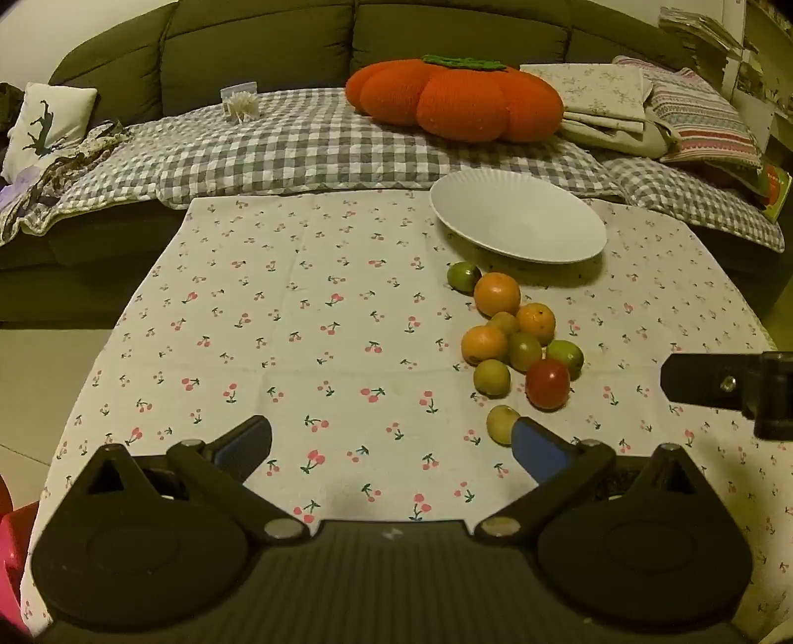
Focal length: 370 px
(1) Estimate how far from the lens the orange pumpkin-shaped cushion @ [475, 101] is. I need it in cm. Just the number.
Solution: 41.5
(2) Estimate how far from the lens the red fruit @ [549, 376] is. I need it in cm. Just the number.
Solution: 24.4
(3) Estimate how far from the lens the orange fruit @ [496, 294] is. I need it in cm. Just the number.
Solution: 30.1
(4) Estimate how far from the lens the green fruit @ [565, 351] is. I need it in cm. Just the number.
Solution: 26.7
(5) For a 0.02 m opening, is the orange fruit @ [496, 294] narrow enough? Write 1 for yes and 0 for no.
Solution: 0
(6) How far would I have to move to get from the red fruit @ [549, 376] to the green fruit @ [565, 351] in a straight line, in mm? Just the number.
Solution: 38
